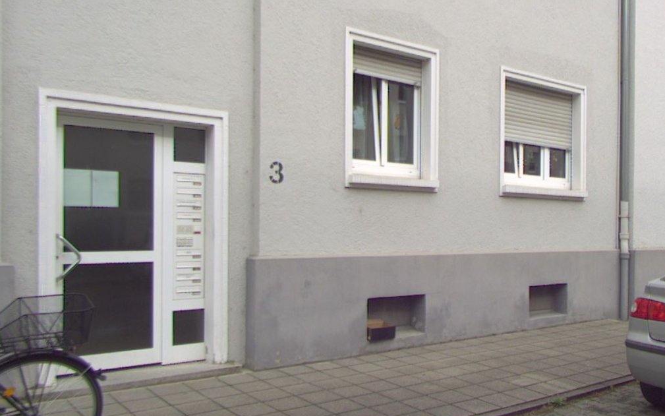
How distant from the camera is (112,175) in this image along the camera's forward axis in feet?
19.7

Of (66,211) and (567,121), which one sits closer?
(66,211)

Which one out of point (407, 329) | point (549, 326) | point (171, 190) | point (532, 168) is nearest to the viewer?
point (171, 190)

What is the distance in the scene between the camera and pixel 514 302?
815 cm

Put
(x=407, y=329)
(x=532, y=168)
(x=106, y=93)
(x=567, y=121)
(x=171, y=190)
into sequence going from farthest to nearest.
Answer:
(x=532, y=168)
(x=567, y=121)
(x=407, y=329)
(x=171, y=190)
(x=106, y=93)

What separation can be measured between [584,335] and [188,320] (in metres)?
4.76

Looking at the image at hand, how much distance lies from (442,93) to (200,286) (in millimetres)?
3468

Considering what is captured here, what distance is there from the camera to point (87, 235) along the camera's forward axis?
586 centimetres

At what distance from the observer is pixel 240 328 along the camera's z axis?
634cm

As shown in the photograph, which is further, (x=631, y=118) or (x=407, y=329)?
(x=631, y=118)

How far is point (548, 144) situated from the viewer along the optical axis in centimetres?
904

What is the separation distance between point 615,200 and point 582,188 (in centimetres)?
96

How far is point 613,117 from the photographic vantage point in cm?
955

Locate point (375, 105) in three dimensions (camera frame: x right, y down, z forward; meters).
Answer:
(0.50, -1.12, 7.49)

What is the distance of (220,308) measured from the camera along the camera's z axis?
6.26 meters

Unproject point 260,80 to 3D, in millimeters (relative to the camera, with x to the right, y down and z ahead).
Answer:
(-659, -1160, 6397)

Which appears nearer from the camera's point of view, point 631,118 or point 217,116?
point 217,116

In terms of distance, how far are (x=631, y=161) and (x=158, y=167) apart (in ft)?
23.2

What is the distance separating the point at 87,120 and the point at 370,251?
2.94 meters

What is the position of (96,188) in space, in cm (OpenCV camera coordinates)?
(-199, -15, 596)

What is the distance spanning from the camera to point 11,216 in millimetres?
5416

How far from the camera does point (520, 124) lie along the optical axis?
340 inches

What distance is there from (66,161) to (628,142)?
25.3ft
